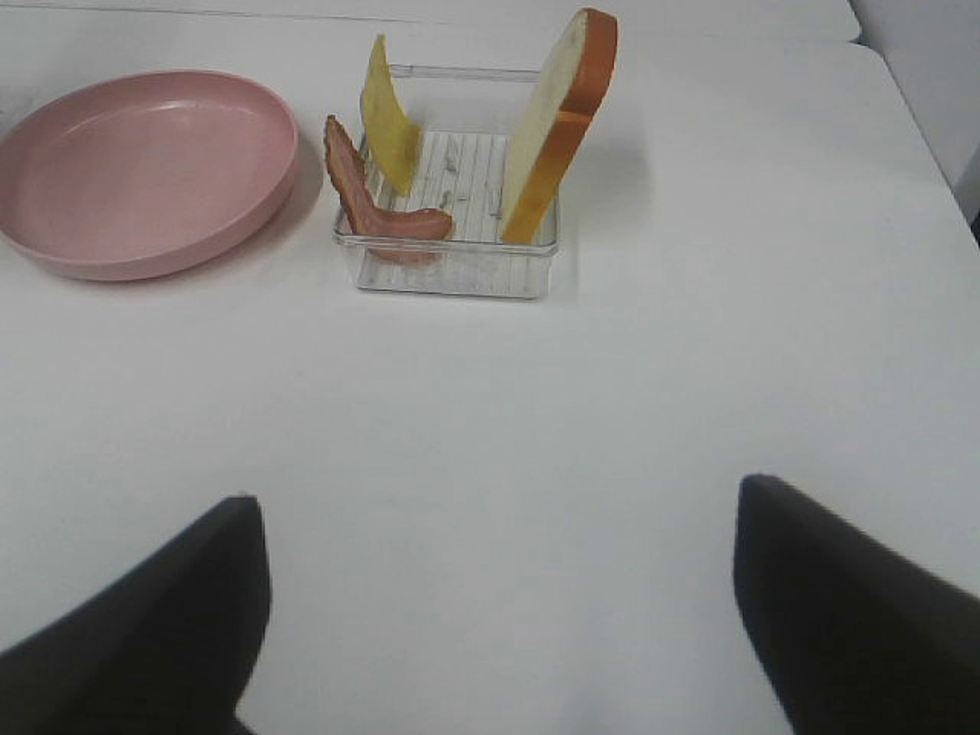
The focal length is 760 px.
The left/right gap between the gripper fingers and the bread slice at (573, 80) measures 53 mm to the right.
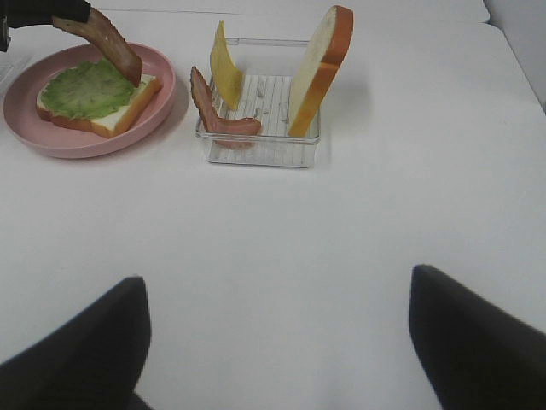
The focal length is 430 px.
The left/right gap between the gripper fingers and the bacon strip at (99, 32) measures 178 mm to the left.
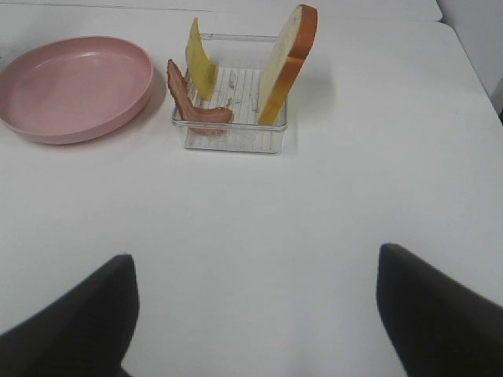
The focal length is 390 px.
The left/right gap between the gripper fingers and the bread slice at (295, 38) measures 55 mm to the right.
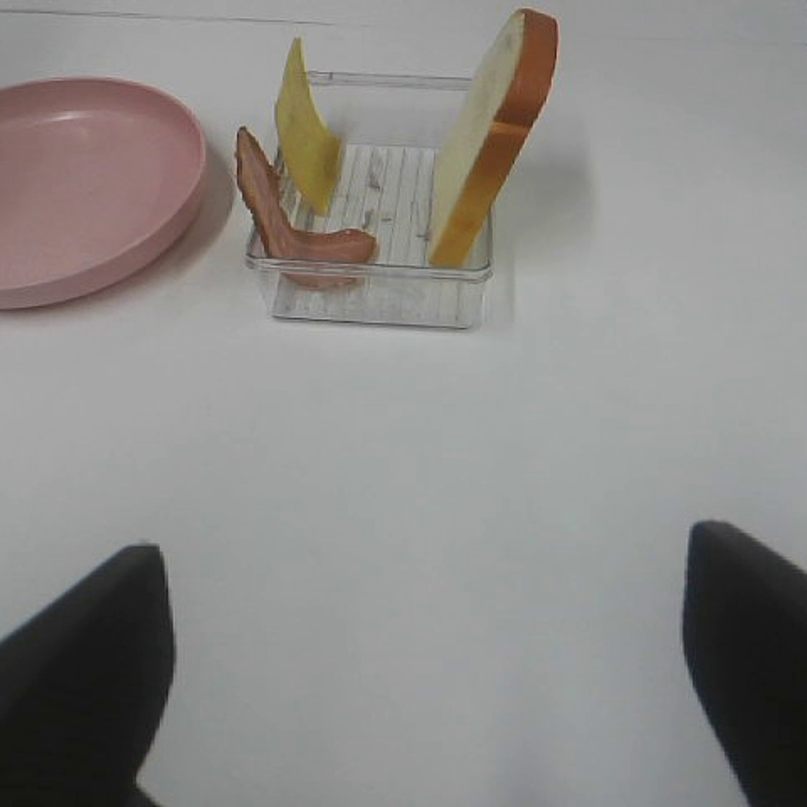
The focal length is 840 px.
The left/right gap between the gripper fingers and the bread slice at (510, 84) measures 55 mm to the right.
